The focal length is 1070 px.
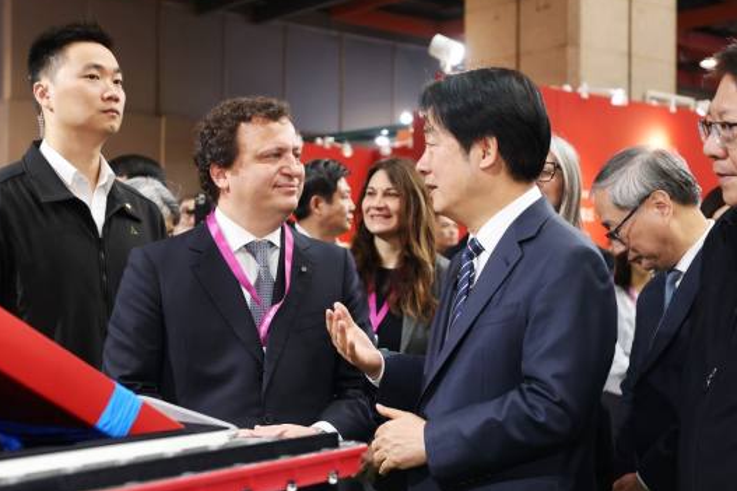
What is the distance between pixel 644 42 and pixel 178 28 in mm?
6590

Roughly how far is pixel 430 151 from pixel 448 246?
142 inches

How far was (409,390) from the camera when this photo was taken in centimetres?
200

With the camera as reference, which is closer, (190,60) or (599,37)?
(599,37)

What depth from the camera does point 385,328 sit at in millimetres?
3765

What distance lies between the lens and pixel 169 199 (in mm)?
4791

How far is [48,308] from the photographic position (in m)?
2.34

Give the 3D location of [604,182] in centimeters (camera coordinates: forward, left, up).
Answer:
(267, -58, 15)

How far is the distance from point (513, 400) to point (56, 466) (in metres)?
0.97

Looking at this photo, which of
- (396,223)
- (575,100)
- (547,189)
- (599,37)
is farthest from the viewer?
(599,37)

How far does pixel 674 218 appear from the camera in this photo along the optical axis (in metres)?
2.56

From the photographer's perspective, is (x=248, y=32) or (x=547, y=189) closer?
(x=547, y=189)

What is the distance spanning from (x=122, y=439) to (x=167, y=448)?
0.13 ft

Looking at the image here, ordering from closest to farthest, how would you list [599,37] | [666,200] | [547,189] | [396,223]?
[666,200] → [547,189] → [396,223] → [599,37]

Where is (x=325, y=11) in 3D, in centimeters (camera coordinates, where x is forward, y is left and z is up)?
(1505, 61, 328)

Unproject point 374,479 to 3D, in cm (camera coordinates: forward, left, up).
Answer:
(294, -2, -64)

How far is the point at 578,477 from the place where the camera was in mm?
1781

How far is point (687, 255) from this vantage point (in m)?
2.53

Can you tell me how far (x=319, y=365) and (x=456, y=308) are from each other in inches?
16.6

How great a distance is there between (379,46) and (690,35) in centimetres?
481

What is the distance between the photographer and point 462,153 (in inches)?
72.8

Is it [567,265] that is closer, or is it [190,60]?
[567,265]

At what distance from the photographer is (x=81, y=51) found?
253 centimetres
